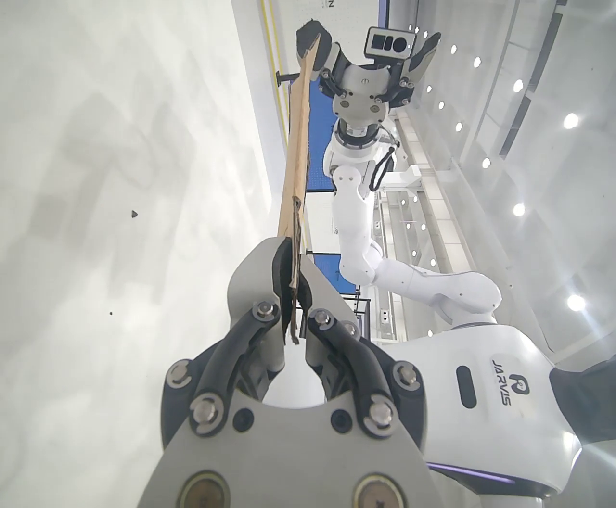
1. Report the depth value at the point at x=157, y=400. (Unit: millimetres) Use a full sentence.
The point at x=157, y=400 has a depth from the camera of 277 mm.
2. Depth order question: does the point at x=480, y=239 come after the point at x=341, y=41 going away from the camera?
Yes.
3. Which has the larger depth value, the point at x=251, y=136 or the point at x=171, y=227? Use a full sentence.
In this photo, of the point at x=251, y=136 and the point at x=171, y=227, the more distant one is the point at x=251, y=136.
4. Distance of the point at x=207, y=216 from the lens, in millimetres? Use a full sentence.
The distance from the camera to the point at x=207, y=216 is 376 mm.
